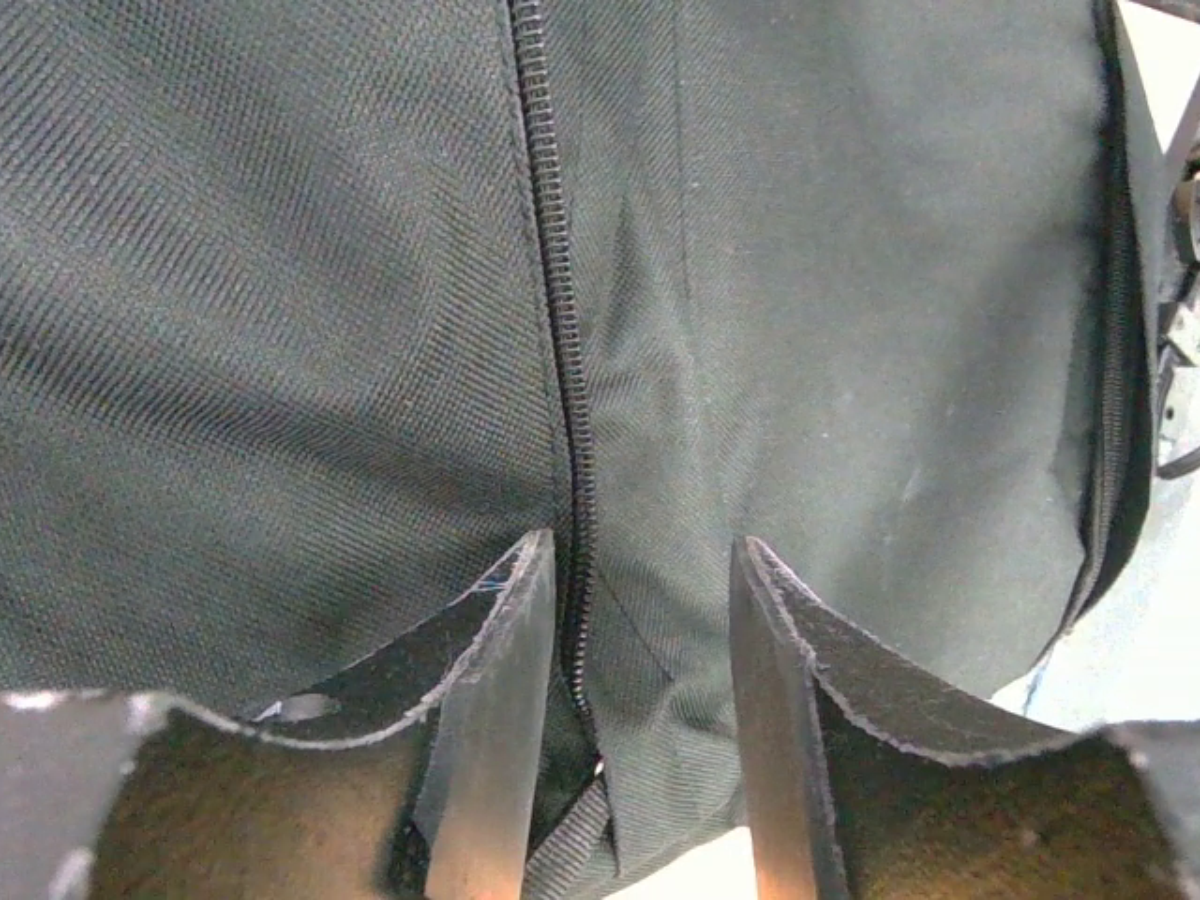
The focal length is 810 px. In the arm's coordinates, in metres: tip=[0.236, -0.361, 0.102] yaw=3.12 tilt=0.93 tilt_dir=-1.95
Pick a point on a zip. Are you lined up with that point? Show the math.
Zip: at (570, 314)
Spot straight below the gripper: (597, 536)
Offset right in the image ~ -0.008 m
Offset up in the image ~ 0.045 m
Image right, in the arm's axes = (cos(yaw), sin(yaw)) = (cos(3.12), sin(3.12)) = (-1.000, 0.022)
Image up, in the arm's axes = (-sin(yaw), cos(yaw)) = (-0.022, -1.000)
Move = offset right * image right + offset up * image up = -0.008 * (-1.000, 0.022) + 0.045 * (-0.022, -1.000) = (0.007, -0.045) m
Goal = tip + move = (0.236, -0.361) + (0.007, -0.045) = (0.243, -0.406) m
Length of the move = sqrt(0.007**2 + (-0.045)**2) = 0.046 m
Lined up (within 0.02 m)? 0.046 >= 0.02, so no
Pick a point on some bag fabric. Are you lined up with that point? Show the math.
Bag fabric: at (344, 289)
Spot straight below the gripper: (597, 536)
Offset right in the image ~ -0.050 m
Offset up in the image ~ 0.045 m
Image right, in the arm's axes = (cos(yaw), sin(yaw)) = (cos(3.12), sin(3.12)) = (-1.000, 0.022)
Image up, in the arm's axes = (-sin(yaw), cos(yaw)) = (-0.022, -1.000)
Move = offset right * image right + offset up * image up = -0.050 * (-1.000, 0.022) + 0.045 * (-0.022, -1.000) = (0.049, -0.046) m
Goal = tip + move = (0.236, -0.361) + (0.049, -0.046) = (0.285, -0.407) m
Length of the move = sqrt(0.049**2 + (-0.046)**2) = 0.067 m
Lined up (within 0.02 m)? 0.067 >= 0.02, so no
